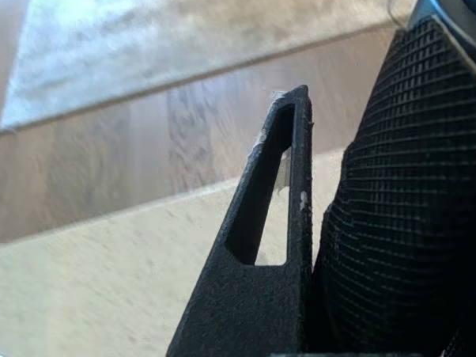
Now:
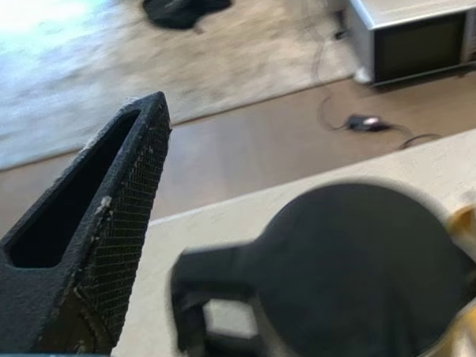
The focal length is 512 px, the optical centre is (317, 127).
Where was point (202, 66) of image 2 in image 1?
[264, 3]
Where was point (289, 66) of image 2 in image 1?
[360, 1]
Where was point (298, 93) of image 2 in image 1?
[371, 30]
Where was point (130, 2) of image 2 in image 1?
out of view
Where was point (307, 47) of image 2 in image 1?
out of view
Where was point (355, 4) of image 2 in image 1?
out of view
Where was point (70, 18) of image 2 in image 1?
out of view
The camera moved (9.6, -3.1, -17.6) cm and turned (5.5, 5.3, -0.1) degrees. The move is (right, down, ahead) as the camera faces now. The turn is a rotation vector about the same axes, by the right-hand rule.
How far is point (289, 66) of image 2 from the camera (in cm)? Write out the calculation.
Same point in image 1: (360, 1)
Lens distortion: small
Corrected for the turn = (360, 1) rotated by (-5.5, -5.3, 0.1) degrees = (312, 52)
Shift in x = 312 - 289 = 23 px
Pixels from centre = 312 - 317 = -5 px
Depth = (focal length * move right - pixels from centre * move ahead) / shift = (512 * 9.6 - (-5) * (-17.6)) / 23 = (4915.2 - 88) / 23 = 4827.2 / 23 = 209.9 cm
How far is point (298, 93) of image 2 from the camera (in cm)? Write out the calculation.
Same point in image 1: (371, 30)
Lens distortion: small
Corrected for the turn = (371, 30) rotated by (-5.5, -5.3, 0.1) degrees = (323, 81)
Shift in x = 323 - 298 = 25 px
Pixels from centre = 323 - 317 = 6 px
Depth = (focal length * move right - pixels from centre * move ahead) / shift = (512 * 9.6 - 6 * (-17.6)) / 25 = (4915.2 - (-105.6)) / 25 = 5020.8 / 25 = 200.8 cm
